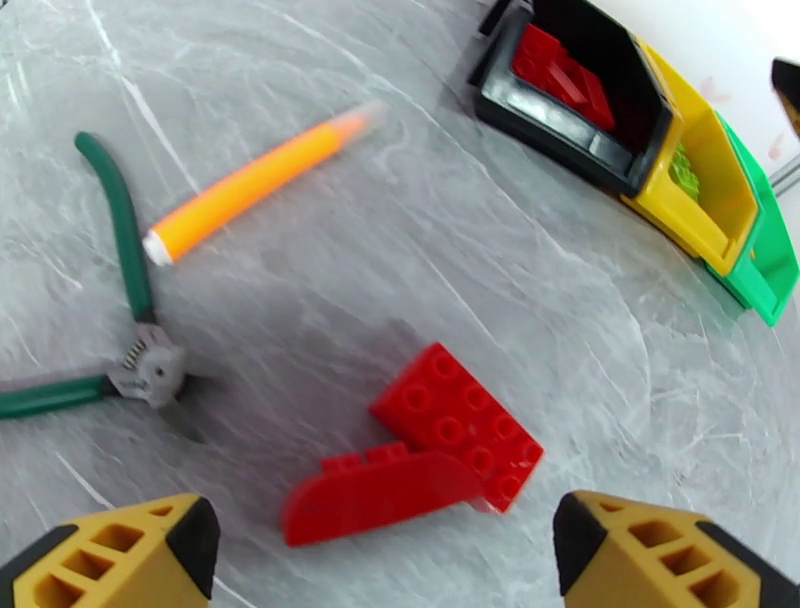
### If this photo were rotated 180 degrees, would the orange marker at 259,179 end up right of centre?
[A] no
[B] yes
B

### Should someone who says the orange marker at 259,179 appears right of the gripper in the wrist camera view be corrected?
[A] yes
[B] no
A

